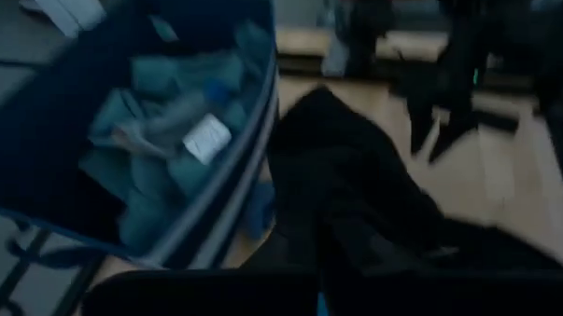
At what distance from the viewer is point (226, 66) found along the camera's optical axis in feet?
1.432

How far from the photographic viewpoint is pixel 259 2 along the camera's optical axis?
1.400ft

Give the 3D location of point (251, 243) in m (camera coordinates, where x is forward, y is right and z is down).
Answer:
(0.489, -0.048, 0.138)

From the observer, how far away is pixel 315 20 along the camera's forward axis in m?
2.210

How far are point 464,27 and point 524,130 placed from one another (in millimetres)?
289

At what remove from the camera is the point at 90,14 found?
2.273 metres

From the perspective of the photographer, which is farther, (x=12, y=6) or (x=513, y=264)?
(x=12, y=6)

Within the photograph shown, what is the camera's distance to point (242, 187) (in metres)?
0.402

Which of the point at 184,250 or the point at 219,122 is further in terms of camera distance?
the point at 219,122

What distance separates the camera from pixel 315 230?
0.079 m

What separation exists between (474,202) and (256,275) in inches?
21.71

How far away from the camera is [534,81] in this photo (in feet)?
1.919

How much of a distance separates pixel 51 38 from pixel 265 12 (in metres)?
2.763

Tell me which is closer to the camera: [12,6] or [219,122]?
[219,122]

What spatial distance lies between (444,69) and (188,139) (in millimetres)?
348

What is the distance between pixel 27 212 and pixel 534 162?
0.757 metres

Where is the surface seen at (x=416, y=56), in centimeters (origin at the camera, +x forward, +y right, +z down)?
(68.5, 31.3, -23.5)

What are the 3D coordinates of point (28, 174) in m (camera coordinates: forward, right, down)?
(0.370, -0.306, 0.020)

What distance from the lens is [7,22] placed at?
2.618 metres

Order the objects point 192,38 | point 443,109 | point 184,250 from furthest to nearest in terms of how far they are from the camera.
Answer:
point 192,38
point 443,109
point 184,250

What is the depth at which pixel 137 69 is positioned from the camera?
43.5cm

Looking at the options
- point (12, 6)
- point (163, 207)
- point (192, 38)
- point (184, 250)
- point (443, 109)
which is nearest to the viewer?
point (184, 250)

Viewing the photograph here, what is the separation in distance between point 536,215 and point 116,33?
71.1 cm
